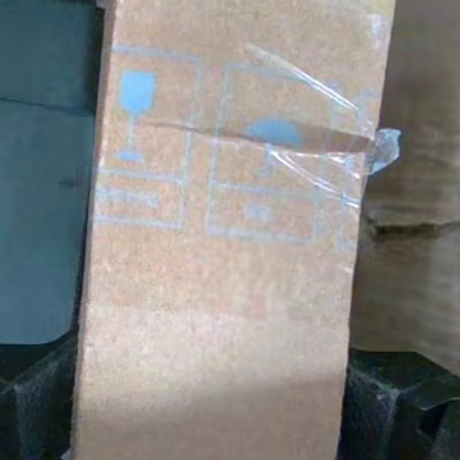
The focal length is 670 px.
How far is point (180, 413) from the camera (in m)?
0.124
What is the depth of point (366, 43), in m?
0.121
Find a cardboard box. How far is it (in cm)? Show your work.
Location: (250, 9)
Edges: (87, 260), (350, 282)
Size in pixels = √((350 - 87)² + (282 - 260)²) = 264 px
Physical size ≈ 5.0 cm
Distance = focal length · physical size / size in pixels = 670 · 5.0 / 264 = 12.7 cm
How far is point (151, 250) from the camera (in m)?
0.121
